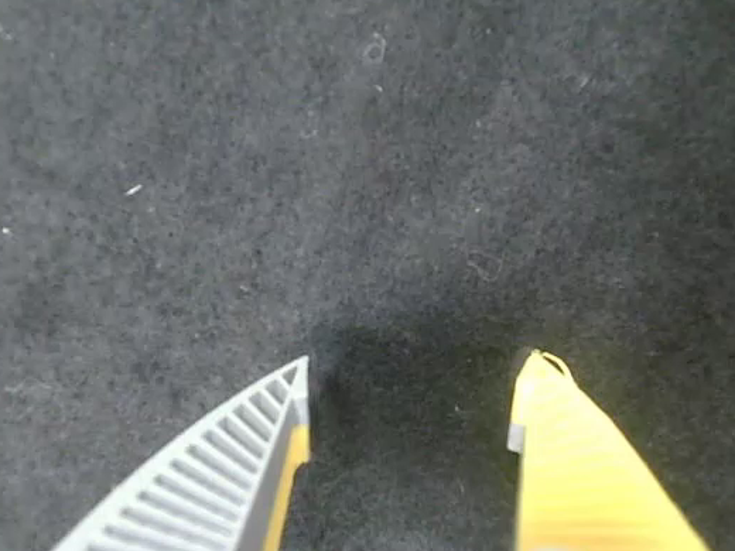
Euclidean distance the cloth located at 195,119 to the surface at 698,444:
117 millimeters
depth at the surface at 698,444:
129 millimeters
camera-to-cloth located at 195,119 distance:
123 millimeters
